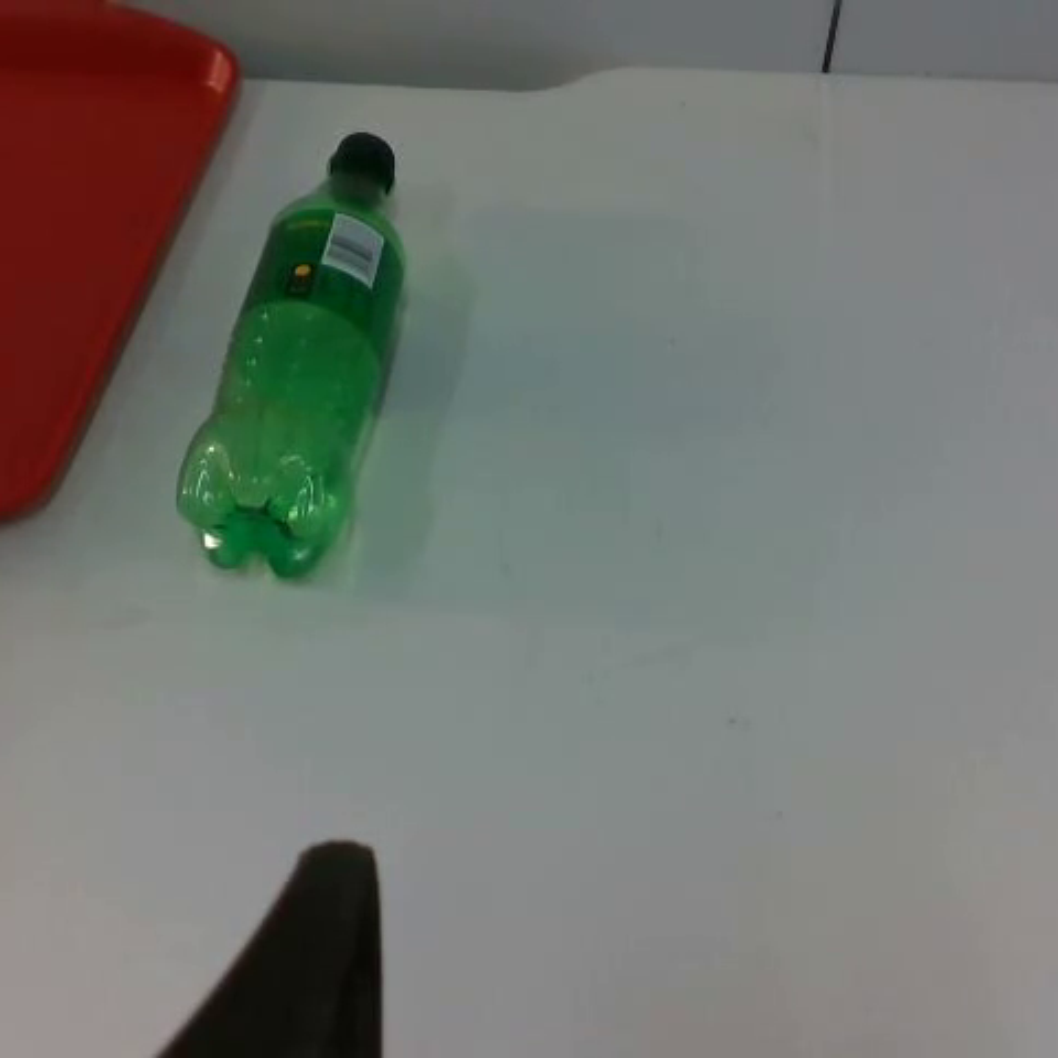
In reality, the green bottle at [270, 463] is 2.4 inches wide.
